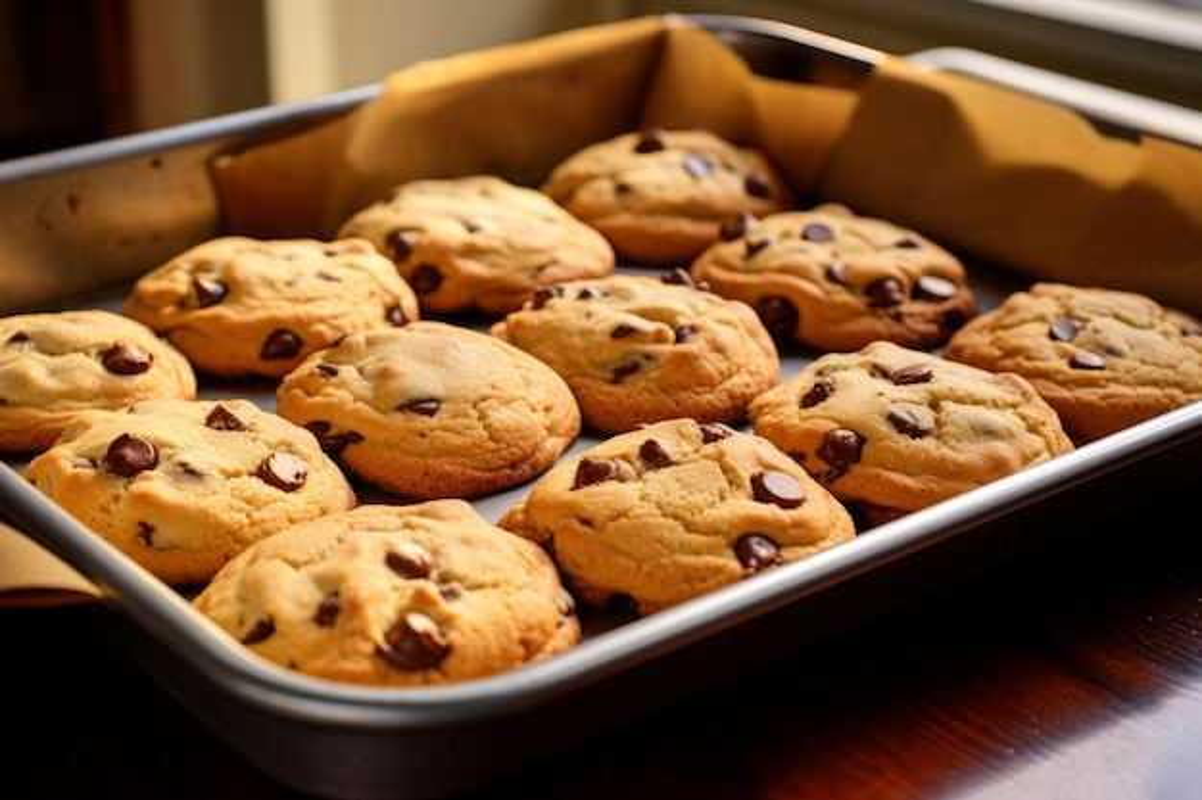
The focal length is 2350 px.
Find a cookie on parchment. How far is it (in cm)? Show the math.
Location: (394, 599)
Edge pixels: (198, 595), (571, 599)
Size in the image = sqrt((571 - 198)**2 + (599 - 595)**2) = 373 px
True size ~ 7.4 cm
Distance from the camera = focal length * true size / size in the image = 2350 * 7.4 / 373 = 46.6 cm
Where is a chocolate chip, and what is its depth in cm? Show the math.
Location: (413, 643)
Edge pixels: (377, 649), (446, 641)
Size in the image = sqrt((446 - 377)**2 + (649 - 641)**2) = 69 px
True size ~ 1.3 cm
Distance from the camera = focal length * true size / size in the image = 2350 * 1.3 / 69 = 44.3 cm
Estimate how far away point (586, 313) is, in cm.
61.6
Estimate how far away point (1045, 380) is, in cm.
60.0
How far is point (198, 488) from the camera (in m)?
0.519
